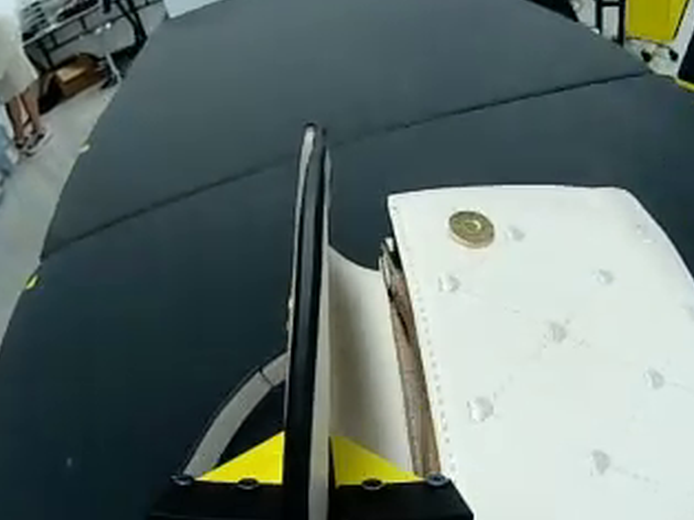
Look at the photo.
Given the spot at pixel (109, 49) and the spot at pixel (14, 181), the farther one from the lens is the spot at pixel (109, 49).
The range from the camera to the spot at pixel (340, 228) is 320 millimeters.
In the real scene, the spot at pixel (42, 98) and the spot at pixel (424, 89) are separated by 5343 millimeters, point to point.
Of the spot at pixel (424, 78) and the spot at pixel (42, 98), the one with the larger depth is the spot at pixel (42, 98).
